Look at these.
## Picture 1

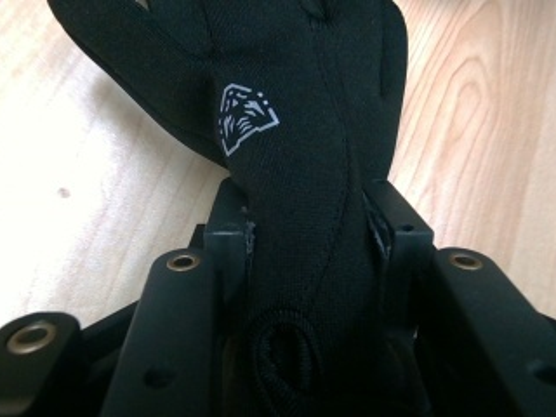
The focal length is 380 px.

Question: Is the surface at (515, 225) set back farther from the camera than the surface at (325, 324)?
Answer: yes

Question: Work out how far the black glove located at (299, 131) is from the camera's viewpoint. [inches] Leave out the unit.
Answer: 3.5

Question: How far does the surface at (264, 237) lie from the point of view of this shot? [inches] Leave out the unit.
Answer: 3.3

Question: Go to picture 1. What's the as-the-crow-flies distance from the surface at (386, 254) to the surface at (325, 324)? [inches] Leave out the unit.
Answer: 0.8

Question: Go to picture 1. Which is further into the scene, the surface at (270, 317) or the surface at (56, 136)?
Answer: surface at (56, 136)

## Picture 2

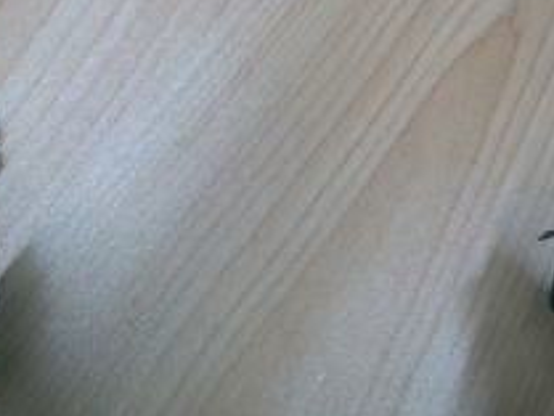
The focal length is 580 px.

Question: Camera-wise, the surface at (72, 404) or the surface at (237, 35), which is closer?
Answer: surface at (72, 404)

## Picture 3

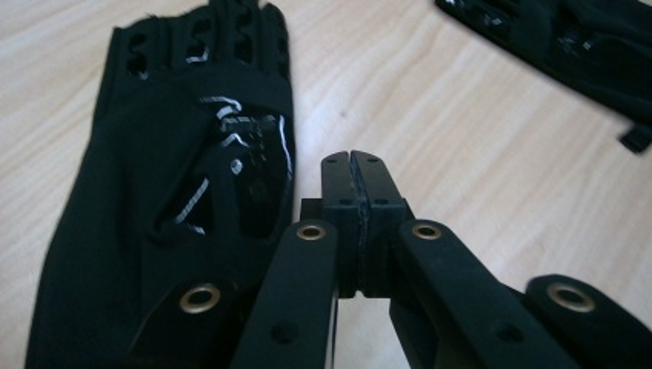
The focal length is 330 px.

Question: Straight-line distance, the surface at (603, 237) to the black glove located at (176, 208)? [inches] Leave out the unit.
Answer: 7.8

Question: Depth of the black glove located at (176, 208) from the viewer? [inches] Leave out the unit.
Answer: 5.6

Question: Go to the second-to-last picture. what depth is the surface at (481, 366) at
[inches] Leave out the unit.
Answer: 4.0

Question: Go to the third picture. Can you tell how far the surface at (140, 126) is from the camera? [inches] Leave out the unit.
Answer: 6.4

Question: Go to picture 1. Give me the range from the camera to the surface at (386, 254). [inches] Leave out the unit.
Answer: 3.2

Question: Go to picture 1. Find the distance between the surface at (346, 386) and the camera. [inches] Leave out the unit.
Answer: 3.1

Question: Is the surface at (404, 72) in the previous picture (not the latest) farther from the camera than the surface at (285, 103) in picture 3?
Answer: no

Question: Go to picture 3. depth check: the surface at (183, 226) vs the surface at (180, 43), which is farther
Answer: surface at (180, 43)

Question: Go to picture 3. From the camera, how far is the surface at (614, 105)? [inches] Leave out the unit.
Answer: 7.5

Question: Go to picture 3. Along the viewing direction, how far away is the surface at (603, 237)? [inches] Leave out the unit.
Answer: 6.3

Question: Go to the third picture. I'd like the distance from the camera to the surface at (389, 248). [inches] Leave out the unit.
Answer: 3.3

